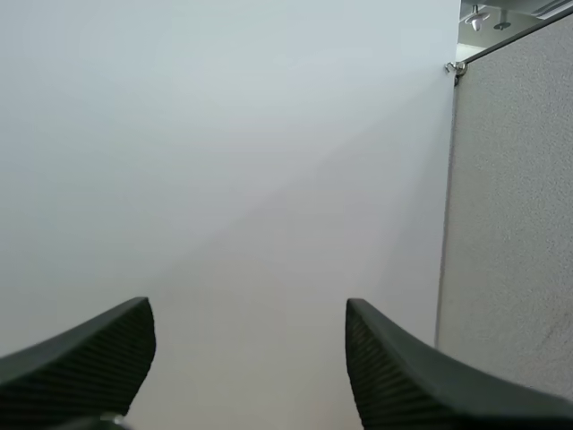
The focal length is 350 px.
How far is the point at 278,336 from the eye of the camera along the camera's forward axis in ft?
1.752

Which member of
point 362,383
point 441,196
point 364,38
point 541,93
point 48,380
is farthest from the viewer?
point 441,196

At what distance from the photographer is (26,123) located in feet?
1.414

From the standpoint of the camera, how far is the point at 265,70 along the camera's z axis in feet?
1.614

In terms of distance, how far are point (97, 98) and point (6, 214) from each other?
7.40 inches

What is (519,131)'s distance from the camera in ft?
1.481

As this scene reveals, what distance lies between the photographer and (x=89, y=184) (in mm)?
455

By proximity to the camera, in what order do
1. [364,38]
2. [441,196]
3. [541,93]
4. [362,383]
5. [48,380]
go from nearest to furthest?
[48,380] → [362,383] → [541,93] → [364,38] → [441,196]

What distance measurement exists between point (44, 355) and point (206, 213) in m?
0.427

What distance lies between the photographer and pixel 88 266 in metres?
0.465

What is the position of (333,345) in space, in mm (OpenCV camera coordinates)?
(72, 204, 556)

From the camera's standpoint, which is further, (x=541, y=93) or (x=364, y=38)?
(x=364, y=38)

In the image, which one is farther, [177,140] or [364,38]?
[364,38]

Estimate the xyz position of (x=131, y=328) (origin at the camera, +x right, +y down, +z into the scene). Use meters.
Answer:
(-0.046, 0.032, 0.100)

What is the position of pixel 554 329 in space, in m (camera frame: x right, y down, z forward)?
(0.309, 0.129, 0.399)

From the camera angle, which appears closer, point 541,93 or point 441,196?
point 541,93

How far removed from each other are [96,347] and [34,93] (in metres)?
0.477

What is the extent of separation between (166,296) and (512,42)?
59.2 cm

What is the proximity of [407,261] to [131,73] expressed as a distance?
0.494 meters

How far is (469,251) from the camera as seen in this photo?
21.00 inches

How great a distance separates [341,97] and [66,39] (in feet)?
1.217

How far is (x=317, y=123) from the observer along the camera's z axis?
1.692 feet

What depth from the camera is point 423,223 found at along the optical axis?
0.570m
